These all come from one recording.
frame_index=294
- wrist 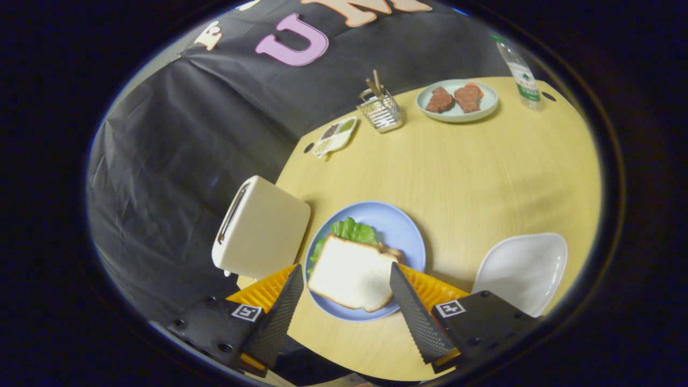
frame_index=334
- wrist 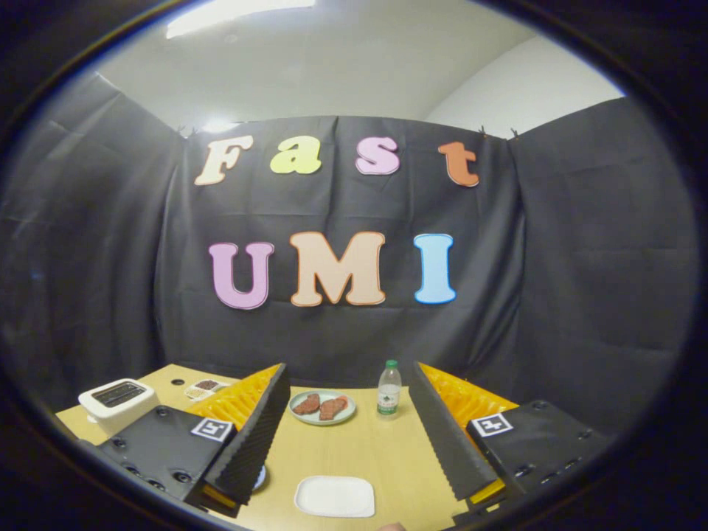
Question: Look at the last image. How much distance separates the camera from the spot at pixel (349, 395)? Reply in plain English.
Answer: I'd estimate 28.2 inches.

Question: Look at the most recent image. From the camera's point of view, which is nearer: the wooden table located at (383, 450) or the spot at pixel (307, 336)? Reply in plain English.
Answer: It's the wooden table located at (383, 450).

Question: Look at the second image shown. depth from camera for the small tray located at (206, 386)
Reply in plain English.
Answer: 24.9 inches or so.

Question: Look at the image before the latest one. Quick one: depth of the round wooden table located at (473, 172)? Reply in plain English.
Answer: Roughly 8.8 inches from the viewpoint.

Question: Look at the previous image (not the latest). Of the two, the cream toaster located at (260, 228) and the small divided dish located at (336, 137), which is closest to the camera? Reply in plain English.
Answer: The nearer one is the cream toaster.

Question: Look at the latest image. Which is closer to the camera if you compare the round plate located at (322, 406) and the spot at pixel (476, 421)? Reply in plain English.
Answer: Going with the spot at pixel (476, 421).

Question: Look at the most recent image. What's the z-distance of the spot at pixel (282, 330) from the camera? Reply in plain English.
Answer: Roughly 35.8 inches from the viewpoint.

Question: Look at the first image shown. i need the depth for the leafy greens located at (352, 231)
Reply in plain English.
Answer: About 10.9 inches from the camera.

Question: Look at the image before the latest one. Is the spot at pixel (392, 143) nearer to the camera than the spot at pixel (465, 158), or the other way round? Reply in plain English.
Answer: That's the spot at pixel (465, 158).

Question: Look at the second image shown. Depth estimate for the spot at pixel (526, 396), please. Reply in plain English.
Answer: Somewhere near 28.7 inches.

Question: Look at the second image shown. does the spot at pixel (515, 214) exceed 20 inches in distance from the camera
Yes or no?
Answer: Yes.

